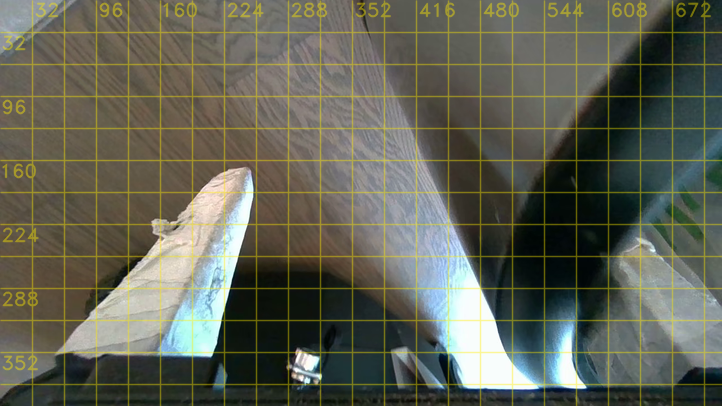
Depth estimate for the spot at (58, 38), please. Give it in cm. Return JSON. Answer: {"result_cm": 35.0}
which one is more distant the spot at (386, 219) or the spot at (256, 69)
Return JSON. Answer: {"result": "spot at (386, 219)"}
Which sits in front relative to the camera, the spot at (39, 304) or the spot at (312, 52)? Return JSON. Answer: {"result": "spot at (312, 52)"}
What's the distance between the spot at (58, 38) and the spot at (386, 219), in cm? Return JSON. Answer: {"result_cm": 41.6}
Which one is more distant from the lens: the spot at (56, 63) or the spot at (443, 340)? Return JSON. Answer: {"result": "spot at (443, 340)"}
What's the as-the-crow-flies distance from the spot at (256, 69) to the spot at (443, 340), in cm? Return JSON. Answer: {"result_cm": 60.0}
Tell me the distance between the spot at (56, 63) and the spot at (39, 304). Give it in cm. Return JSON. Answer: {"result_cm": 42.6}
